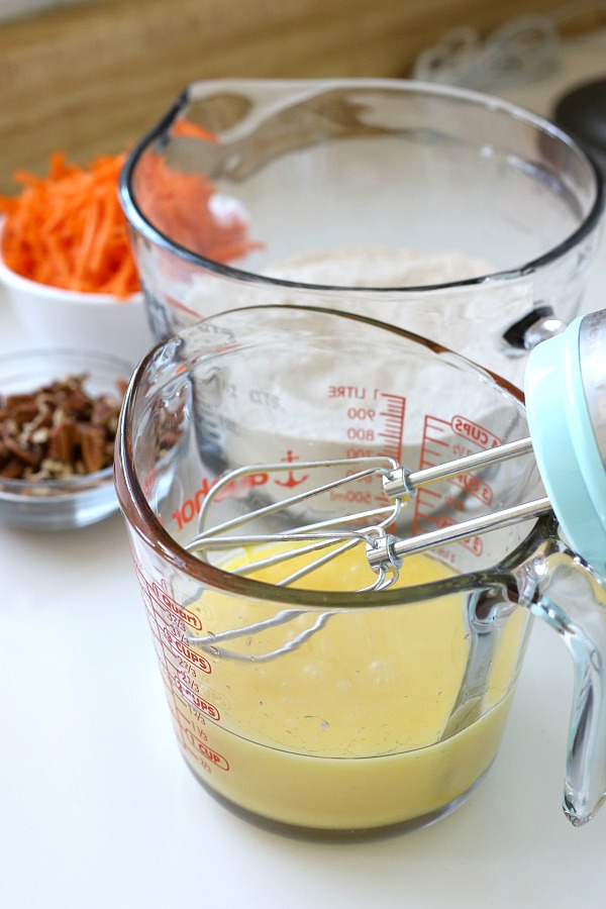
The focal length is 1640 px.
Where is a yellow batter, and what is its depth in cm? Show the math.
Location: (343, 708)
Edge pixels: (180, 723), (510, 687)
Apparent span = √((510 − 180)² + (723 − 687)²) = 332 px
True span ≈ 10.8 cm
Depth = focal length × true span ÷ apparent span = 1640 × 10.8 ÷ 332 = 53.3 cm
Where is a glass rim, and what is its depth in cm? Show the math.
Location: (299, 595)
Edge pixels: (114, 477), (550, 537)
Apparent span = √((550 − 114)² + (537 − 477)²) = 440 px
True span ≈ 13.4 cm
Depth = focal length × true span ÷ apparent span = 1640 × 13.4 ÷ 440 = 49.9 cm
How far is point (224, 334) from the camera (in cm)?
60.6
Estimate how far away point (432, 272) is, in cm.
73.9
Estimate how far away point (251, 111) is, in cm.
80.2
